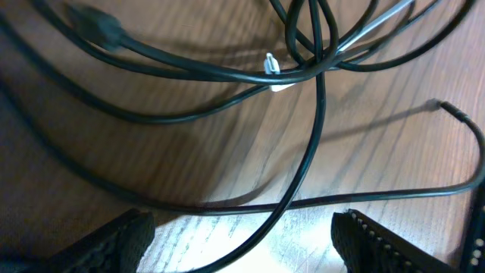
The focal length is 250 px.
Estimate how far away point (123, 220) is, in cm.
8.5
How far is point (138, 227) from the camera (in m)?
0.096
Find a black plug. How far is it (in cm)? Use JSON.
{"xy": [96, 26], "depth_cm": 11.8}
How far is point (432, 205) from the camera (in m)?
0.216
